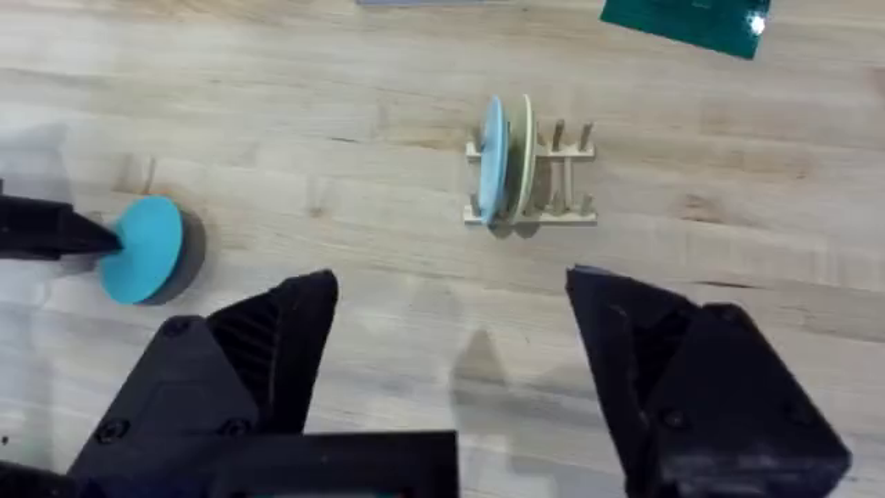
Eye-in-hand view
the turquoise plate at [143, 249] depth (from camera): 52.6 centimeters
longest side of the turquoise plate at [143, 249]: 11.5 centimeters
